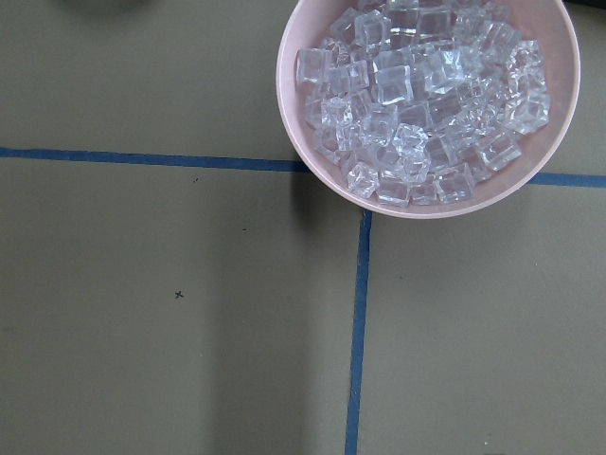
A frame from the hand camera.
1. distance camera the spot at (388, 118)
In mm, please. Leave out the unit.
332
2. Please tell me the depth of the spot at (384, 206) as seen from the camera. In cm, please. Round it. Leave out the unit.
33
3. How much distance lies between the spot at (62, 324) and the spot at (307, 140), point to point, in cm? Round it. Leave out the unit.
29
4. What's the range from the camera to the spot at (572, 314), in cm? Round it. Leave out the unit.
37
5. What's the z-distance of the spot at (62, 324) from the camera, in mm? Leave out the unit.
418
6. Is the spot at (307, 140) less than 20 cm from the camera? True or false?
false
